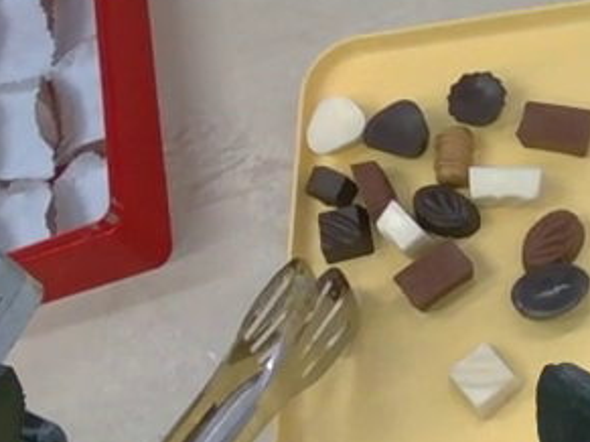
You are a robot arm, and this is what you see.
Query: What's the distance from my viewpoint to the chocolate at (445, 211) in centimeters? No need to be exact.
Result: 45 centimeters
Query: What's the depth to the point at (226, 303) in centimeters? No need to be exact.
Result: 49 centimeters
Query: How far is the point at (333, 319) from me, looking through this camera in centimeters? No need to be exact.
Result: 44 centimeters
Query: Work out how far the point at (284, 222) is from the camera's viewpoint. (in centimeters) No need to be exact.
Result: 50 centimeters
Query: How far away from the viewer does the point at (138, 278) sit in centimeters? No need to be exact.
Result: 52 centimeters
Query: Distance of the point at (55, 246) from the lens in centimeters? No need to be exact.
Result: 48 centimeters
